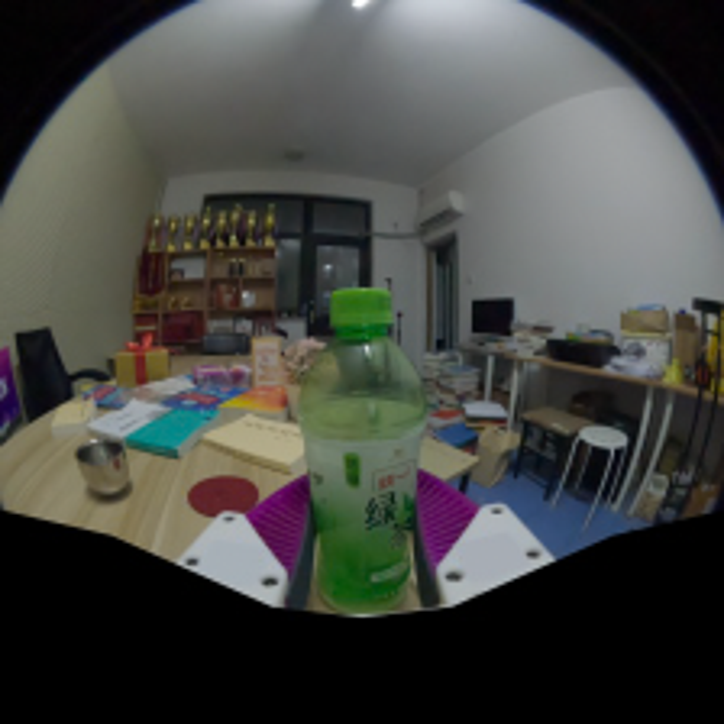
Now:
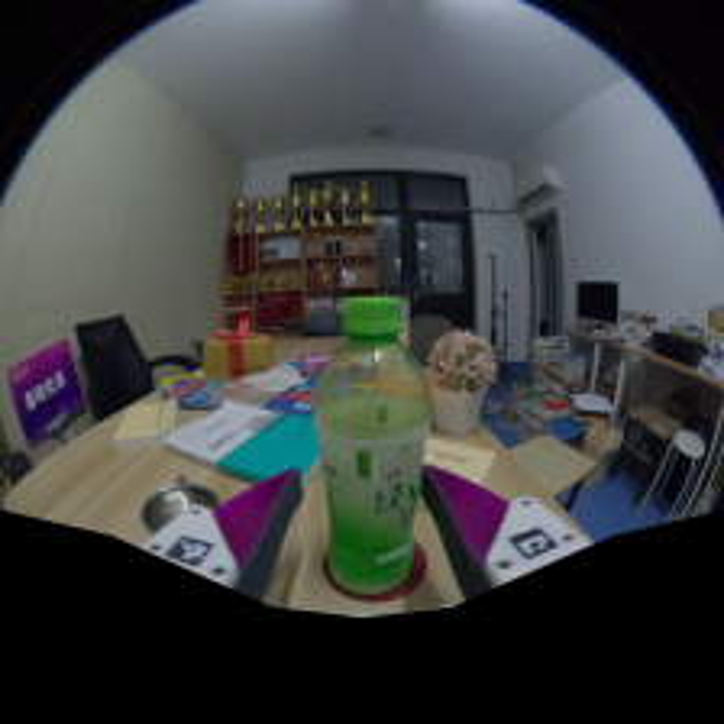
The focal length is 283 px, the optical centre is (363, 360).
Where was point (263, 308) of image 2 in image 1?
[168, 328]
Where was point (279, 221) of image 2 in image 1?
[188, 241]
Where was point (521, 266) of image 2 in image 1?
[418, 288]
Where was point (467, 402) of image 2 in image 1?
hidden
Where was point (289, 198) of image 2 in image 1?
[200, 218]
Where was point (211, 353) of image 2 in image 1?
[121, 364]
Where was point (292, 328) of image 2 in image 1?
[193, 347]
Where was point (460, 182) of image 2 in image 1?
[364, 207]
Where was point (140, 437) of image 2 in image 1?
[71, 425]
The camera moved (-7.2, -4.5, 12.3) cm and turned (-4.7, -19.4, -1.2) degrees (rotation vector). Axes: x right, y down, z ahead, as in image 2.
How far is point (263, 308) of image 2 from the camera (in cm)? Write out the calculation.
Same point in image 1: (168, 328)
Lens distortion: too large to triangulate
Depth by eye ≈ 310.3 cm
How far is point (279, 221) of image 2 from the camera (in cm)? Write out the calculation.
Same point in image 1: (188, 241)
Lens distortion: too large to triangulate
Depth by eye ≈ 300.1 cm
